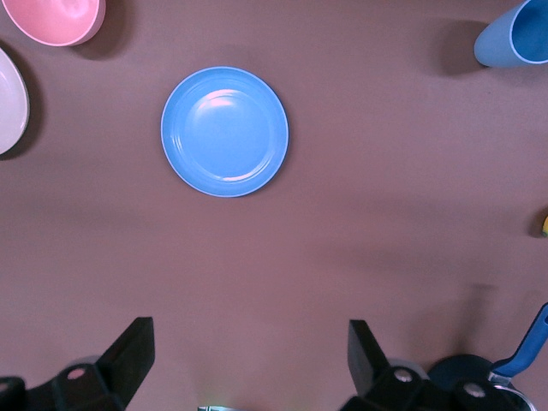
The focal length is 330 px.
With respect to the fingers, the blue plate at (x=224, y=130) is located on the left.
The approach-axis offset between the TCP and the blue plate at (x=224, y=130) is 15.1 inches.
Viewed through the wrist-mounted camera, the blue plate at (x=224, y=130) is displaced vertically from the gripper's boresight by 5.4 inches up.
